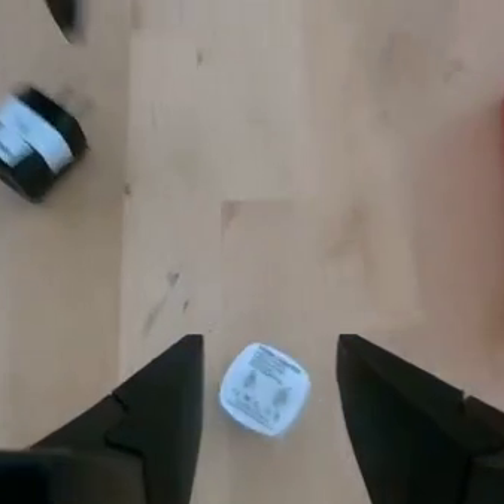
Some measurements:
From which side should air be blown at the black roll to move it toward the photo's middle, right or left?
Left
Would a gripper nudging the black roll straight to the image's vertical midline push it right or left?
Right
